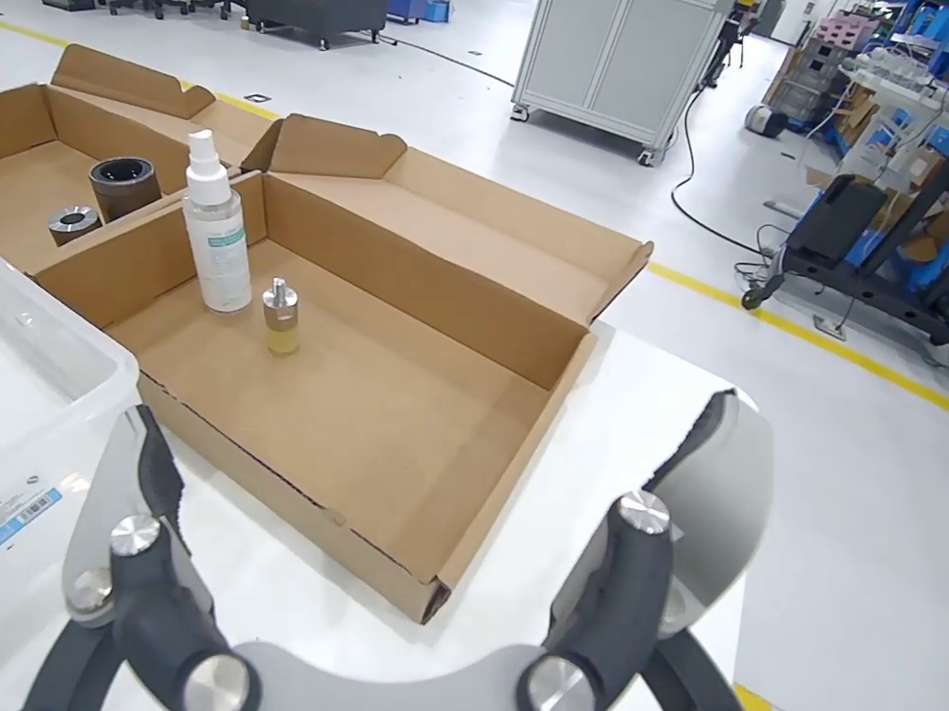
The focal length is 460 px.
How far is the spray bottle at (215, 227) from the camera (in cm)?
33.8
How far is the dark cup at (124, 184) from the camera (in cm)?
36.1
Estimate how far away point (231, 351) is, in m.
0.35
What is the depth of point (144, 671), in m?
0.06
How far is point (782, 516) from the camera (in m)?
1.06
